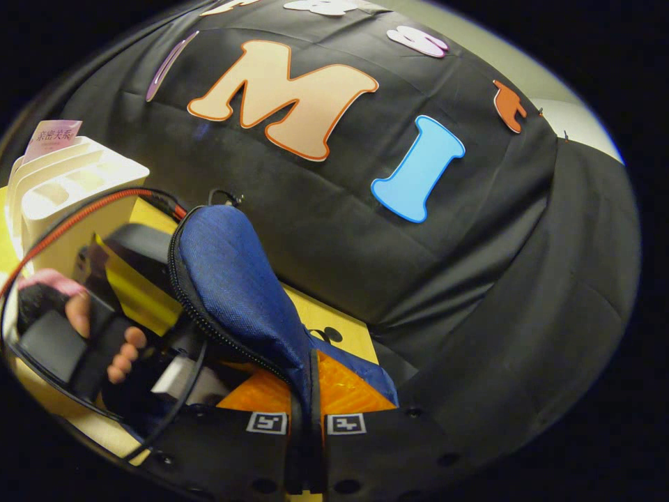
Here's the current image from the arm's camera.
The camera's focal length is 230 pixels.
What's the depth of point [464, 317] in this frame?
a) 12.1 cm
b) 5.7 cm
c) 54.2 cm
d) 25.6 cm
c
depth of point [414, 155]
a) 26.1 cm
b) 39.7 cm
b
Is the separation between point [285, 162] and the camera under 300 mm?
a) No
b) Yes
a
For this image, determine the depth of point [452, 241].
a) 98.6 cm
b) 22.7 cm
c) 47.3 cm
c
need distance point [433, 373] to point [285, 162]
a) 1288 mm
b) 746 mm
b
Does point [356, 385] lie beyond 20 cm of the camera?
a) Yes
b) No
b
